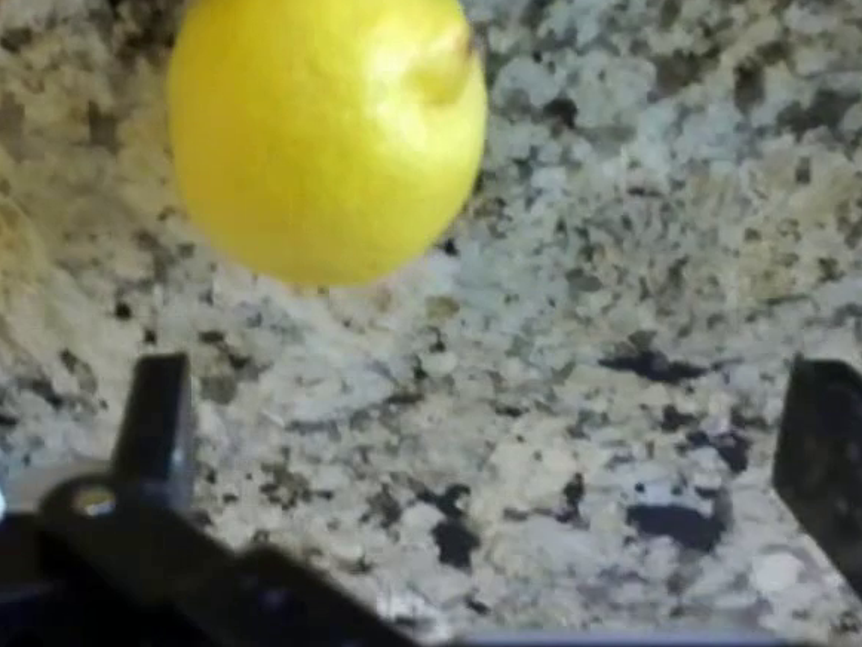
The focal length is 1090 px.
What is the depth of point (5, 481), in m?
0.323
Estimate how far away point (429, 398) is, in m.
0.296
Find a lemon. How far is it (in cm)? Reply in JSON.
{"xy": [324, 63], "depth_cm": 17.8}
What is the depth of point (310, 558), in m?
0.340
